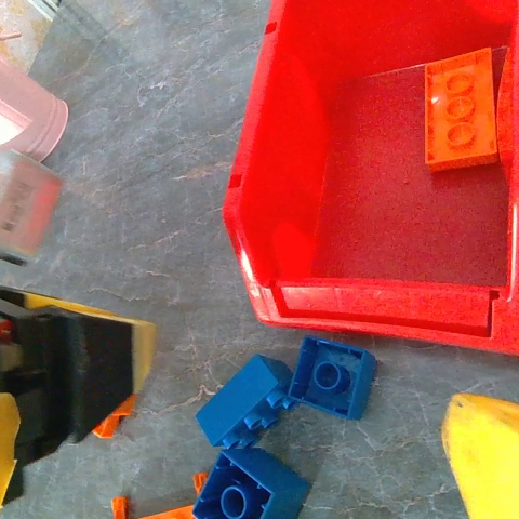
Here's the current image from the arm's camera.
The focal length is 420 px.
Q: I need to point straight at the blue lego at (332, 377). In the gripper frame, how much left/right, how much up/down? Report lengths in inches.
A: 1.9 in to the right; 2.8 in down.
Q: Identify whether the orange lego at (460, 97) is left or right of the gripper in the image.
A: Right.
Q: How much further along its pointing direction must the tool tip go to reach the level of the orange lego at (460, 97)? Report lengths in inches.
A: Approximately 6.5 in.
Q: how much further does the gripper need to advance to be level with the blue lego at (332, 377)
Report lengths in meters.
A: Approximately 0.090 m.
